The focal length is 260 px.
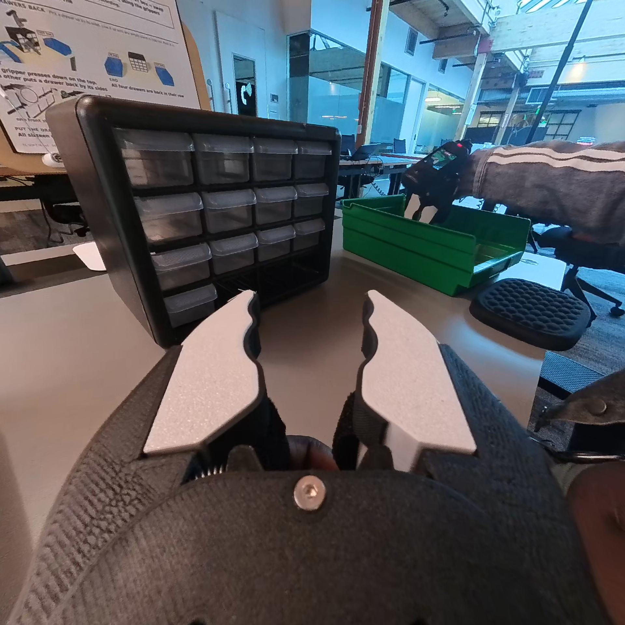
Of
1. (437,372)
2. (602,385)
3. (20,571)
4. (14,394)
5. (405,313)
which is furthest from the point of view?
(602,385)

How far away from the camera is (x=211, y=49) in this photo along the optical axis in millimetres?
3910

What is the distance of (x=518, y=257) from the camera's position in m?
0.478

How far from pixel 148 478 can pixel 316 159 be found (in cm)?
35.9

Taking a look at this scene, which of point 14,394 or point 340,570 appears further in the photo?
point 14,394

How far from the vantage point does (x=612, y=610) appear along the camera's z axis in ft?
0.496

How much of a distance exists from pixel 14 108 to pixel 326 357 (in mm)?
510

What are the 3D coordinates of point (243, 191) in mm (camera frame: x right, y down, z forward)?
(-72, -126, 275)

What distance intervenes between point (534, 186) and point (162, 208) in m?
0.511

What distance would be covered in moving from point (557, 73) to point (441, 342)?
1896 mm

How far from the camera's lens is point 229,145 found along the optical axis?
23.8 cm

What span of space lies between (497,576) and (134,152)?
27.6 cm

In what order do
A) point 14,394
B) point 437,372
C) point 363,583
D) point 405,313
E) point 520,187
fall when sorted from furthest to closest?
point 520,187 > point 14,394 > point 405,313 > point 437,372 > point 363,583

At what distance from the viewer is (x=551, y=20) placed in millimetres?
4393

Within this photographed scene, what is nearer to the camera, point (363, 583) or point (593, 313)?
point (363, 583)

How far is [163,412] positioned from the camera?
0.225 feet

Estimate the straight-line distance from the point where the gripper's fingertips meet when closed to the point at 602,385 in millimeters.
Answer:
408

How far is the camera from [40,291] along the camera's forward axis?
37.3 centimetres

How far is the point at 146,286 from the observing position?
238 millimetres

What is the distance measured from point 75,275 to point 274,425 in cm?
42.9

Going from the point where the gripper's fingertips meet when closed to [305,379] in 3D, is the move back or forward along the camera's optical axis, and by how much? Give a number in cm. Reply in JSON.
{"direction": "forward", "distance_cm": 11.9}

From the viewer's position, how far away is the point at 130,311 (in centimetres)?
34.6

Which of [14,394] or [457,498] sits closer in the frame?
[457,498]

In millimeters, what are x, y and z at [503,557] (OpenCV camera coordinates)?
(30, 39, 42)

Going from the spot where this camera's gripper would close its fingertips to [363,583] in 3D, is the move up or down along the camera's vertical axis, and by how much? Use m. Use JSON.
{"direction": "down", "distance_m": 0.050}

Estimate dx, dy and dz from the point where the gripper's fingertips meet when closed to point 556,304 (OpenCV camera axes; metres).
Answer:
(0.355, -0.001, 0.238)

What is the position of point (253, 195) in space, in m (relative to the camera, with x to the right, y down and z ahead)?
(-0.063, -0.126, 0.281)
